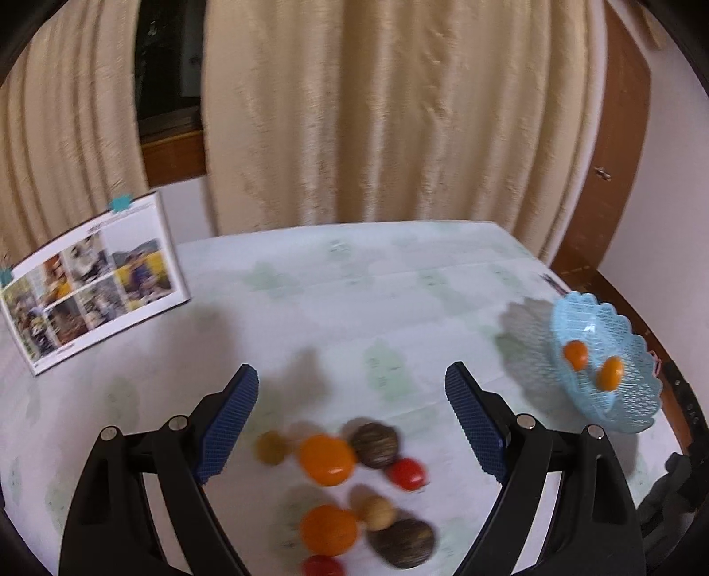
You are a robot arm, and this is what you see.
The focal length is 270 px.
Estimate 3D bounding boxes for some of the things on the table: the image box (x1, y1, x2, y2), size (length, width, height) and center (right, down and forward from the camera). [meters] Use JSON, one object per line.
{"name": "red cherry tomato", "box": [387, 458, 428, 491], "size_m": [0.028, 0.021, 0.023], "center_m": [0.039, 0.140, 0.165]}
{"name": "dark brown mushroom", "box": [350, 422, 399, 469], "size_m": [0.035, 0.034, 0.022], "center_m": [0.014, 0.122, 0.184]}

